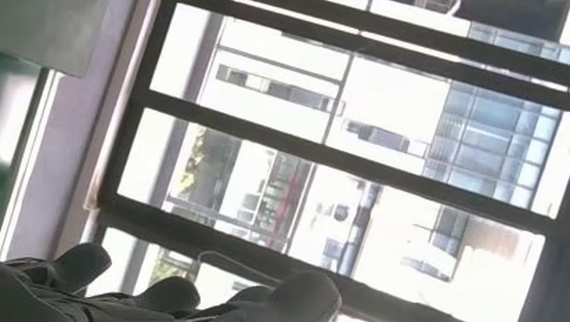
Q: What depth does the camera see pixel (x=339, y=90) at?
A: 2.46 metres.
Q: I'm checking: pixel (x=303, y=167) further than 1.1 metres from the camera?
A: Yes.
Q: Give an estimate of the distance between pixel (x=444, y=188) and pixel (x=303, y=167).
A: 0.53 metres.
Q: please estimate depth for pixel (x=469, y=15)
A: 2.45 metres.
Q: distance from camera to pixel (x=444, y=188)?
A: 2.37 metres.
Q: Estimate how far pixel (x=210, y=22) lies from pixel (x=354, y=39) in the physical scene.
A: 0.60 metres.
